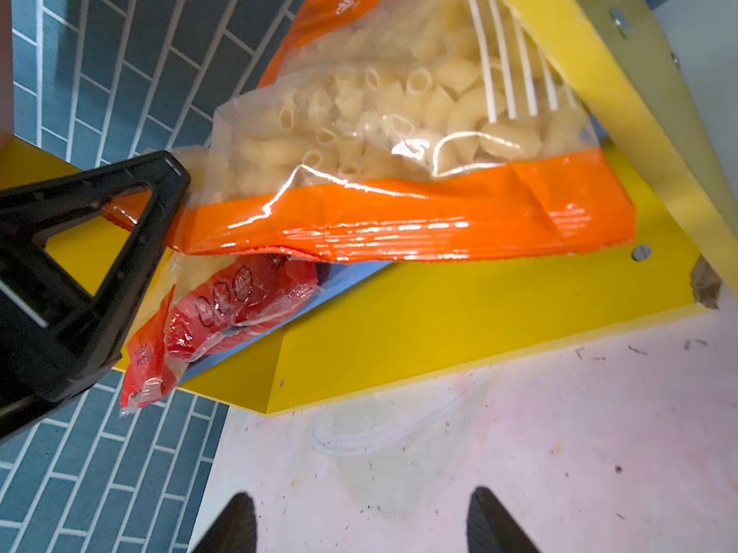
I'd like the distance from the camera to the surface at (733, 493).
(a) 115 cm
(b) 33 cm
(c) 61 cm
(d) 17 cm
(d)
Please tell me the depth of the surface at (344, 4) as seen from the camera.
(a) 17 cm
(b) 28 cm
(a)
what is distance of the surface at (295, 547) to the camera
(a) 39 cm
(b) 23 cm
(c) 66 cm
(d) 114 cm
(a)
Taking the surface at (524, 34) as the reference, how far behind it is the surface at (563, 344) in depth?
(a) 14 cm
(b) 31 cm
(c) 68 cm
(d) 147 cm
(a)
